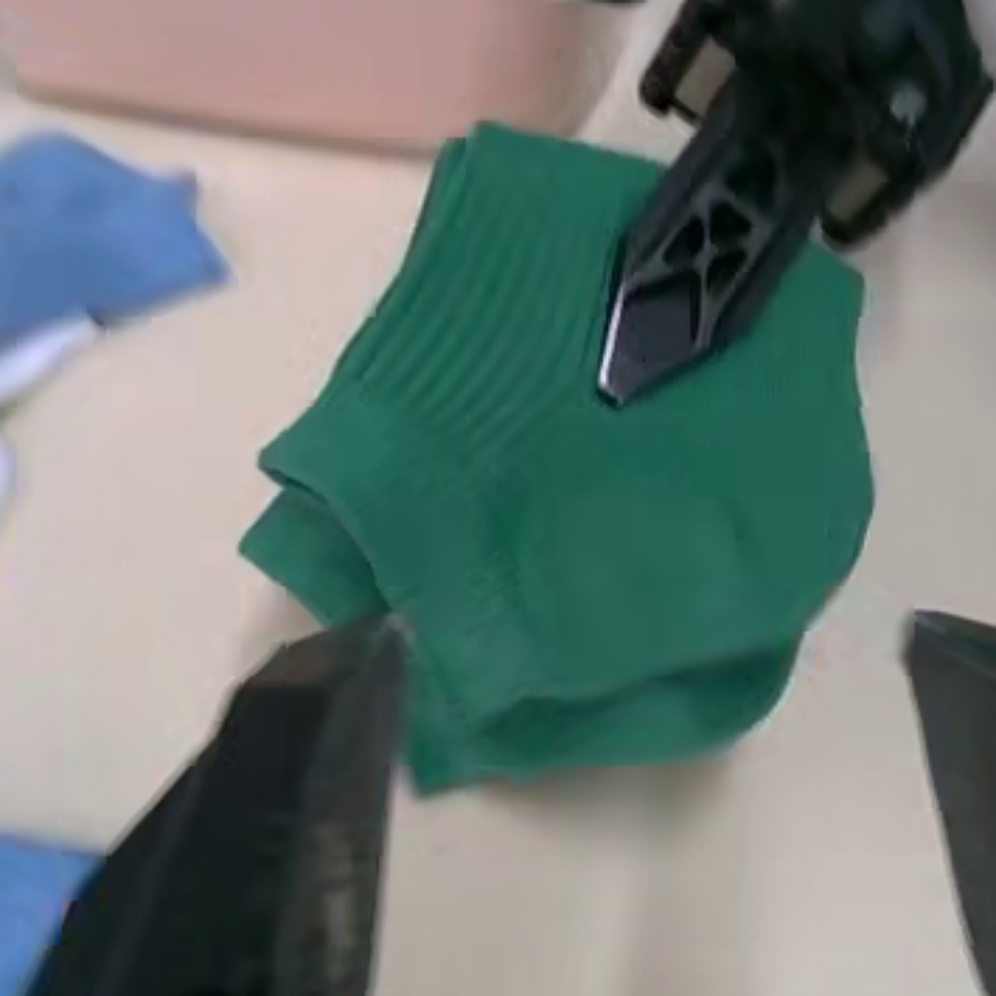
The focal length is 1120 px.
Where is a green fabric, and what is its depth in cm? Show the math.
Position in the image: (607, 576)
Endpoints: (340, 365), (810, 623)
Size in the image = sqrt((810 - 340)**2 + (623 - 365)**2) = 536 px
Physical size ~ 9.1 cm
Depth = focal length * physical size / size in the image = 1120 * 9.1 / 536 = 19.0 cm
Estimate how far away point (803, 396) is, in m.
0.199
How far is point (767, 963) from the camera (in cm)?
18.2
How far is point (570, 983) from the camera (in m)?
0.179
